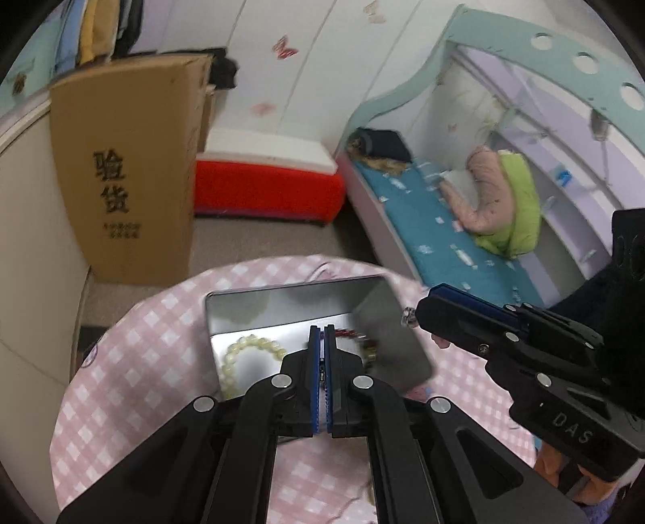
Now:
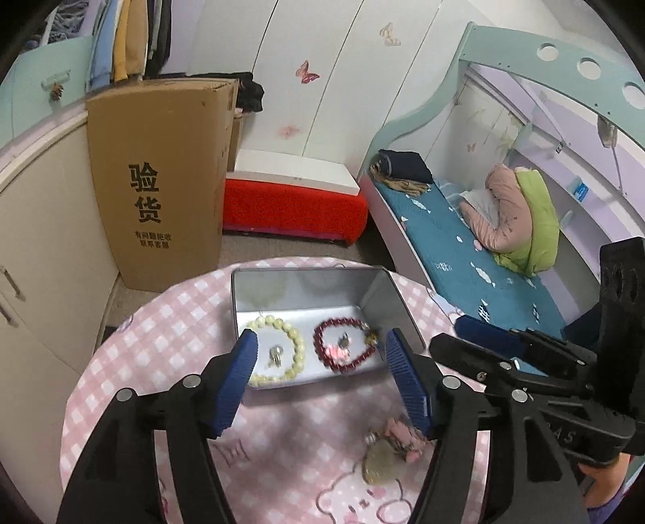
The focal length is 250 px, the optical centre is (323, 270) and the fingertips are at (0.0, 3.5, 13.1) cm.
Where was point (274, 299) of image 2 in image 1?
[256, 313]
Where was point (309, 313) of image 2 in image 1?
[297, 327]
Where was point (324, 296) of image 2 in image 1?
[313, 306]
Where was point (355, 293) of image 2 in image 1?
[347, 300]
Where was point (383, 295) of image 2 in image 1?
[380, 303]
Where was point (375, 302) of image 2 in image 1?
[370, 309]
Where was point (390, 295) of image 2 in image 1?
[390, 306]
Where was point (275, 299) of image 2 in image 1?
[258, 312]
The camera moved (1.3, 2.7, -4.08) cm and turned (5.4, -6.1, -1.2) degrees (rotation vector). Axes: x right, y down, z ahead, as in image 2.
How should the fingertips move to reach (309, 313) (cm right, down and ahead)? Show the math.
In image 1: (297, 327)
Lens distortion: small
Without the rotation = (297, 327) rotated by (-5.4, 6.1, 1.2) degrees = (322, 352)
Parallax in y = 352 - 313 = 39 px
Pixels from centre = 352 - 270 = 82 px
Depth = (focal length * move down - pixels from centre * move ahead) / parallax = (250 * 2.7 - 82 * (-4.08)) / 39 = (675 - (-334.56)) / 39 = 1009.56 / 39 = 25.9 cm
Right of the camera = (x - centre x) * depth / focal length = (309 - 323) * 25.9 / 250 = -1.5 cm
Down from the camera = (y - centre y) * depth / focal length = (313 - 270) * 25.9 / 250 = 4.5 cm
Offset = (right, down, depth) - fingertips = (-1.5, 4.5, 25.9) - (0.0, 3.5, 13.1) = (-1.5, 1.0, 12.8) cm
If I closed now, would that point be between the fingertips? no
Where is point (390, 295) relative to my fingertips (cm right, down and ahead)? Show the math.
In image 1: (390, 306)
Lens distortion: small
Without the rotation = (390, 306) rotated by (-5.4, 6.1, 1.2) degrees = (420, 334)
Parallax in y = 334 - 295 = 39 px
Pixels from centre = 334 - 270 = 64 px
Depth = (focal length * move down - pixels from centre * move ahead) / parallax = (250 * 2.7 - 64 * (-4.08)) / 39 = (675 - (-261.12)) / 39 = 936.12 / 39 = 24.0 cm
Right of the camera ~ 6.6 cm
Down from the camera ~ 2.5 cm
Offset = (right, down, depth) - fingertips = (6.6, 2.5, 24.0) - (0.0, 3.5, 13.1) = (6.6, -1.0, 10.9) cm
If I closed now, would that point be between the fingertips? no
